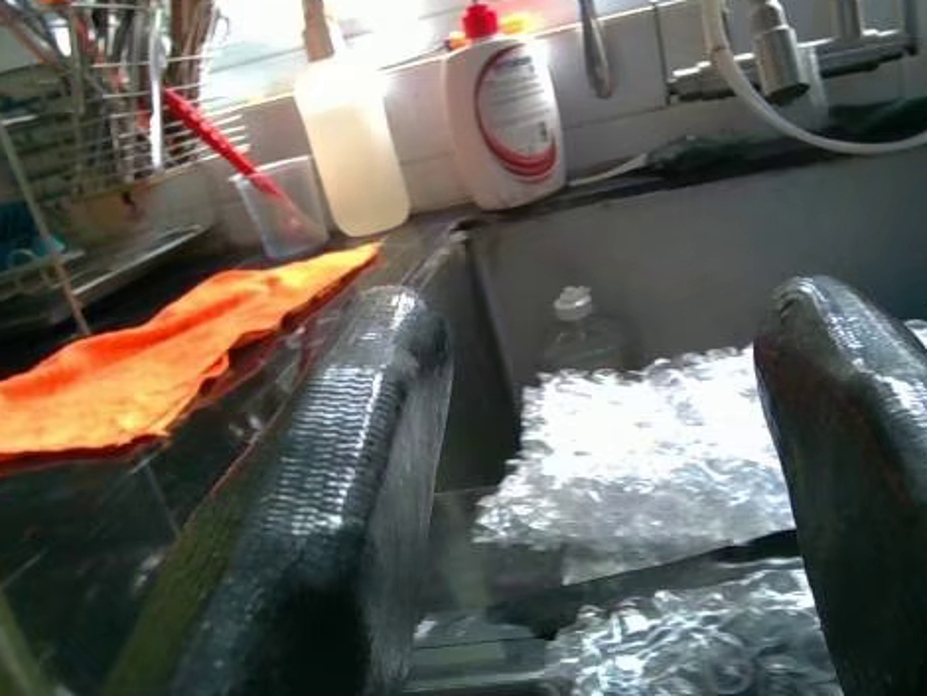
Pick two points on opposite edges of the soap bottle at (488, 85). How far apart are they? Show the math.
Actual size: about 8.5 cm
Edge pixels: (449, 94), (549, 73)
Apparent size = sqrt((549 - 449)^2 + (94 - 73)^2) = 102 px
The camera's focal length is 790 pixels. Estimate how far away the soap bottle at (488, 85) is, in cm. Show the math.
Distance from the camera = focal length * actual size / apparent size = 790 * 8.5 / 102 = 65.8 cm
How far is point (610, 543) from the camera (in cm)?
17.4
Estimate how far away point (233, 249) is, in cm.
72.7
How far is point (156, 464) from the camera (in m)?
0.325
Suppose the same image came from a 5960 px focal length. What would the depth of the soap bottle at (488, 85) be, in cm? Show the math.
Distance from the camera = focal length * actual size / apparent size = 5960 * 8.5 / 102 = 496.7 cm
